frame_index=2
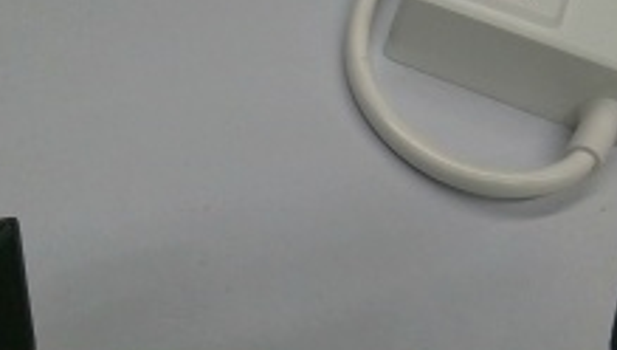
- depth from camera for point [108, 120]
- 0.17 meters
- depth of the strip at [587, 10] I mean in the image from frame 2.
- 0.18 meters
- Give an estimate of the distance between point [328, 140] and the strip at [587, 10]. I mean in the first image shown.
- 0.08 meters
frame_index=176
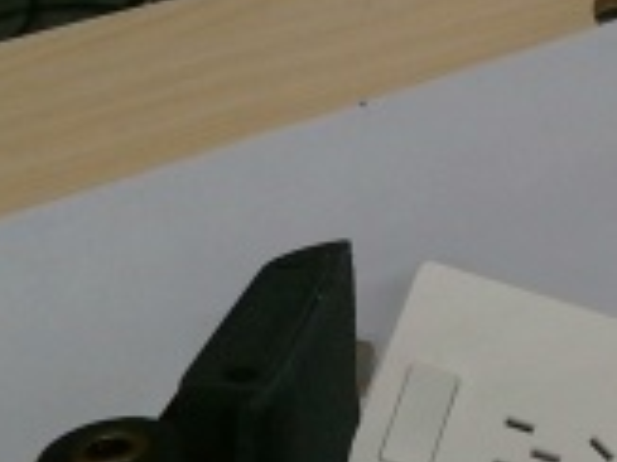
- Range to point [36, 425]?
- 0.26 meters
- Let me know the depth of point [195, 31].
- 0.36 meters
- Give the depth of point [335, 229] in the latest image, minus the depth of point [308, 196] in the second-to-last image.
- 0.12 meters
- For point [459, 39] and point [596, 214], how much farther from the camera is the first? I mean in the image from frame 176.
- 0.08 meters
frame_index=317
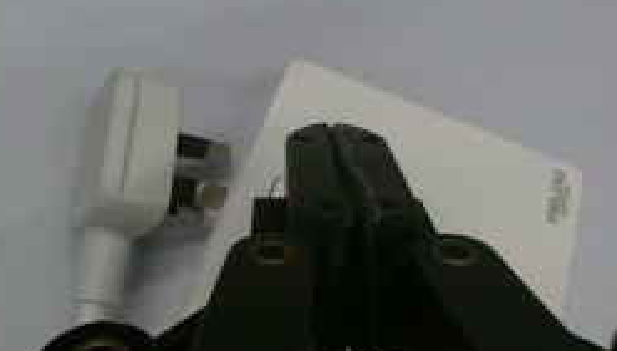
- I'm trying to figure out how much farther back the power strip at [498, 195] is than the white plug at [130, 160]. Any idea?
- 0.02 meters
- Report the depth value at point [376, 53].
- 0.18 meters
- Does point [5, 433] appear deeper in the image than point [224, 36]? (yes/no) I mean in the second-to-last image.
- no
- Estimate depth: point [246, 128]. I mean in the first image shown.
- 0.17 meters
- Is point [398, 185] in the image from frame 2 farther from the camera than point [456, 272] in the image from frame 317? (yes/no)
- yes
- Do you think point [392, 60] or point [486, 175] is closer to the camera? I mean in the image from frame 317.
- point [486, 175]
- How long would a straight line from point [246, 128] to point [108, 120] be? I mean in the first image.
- 0.04 meters
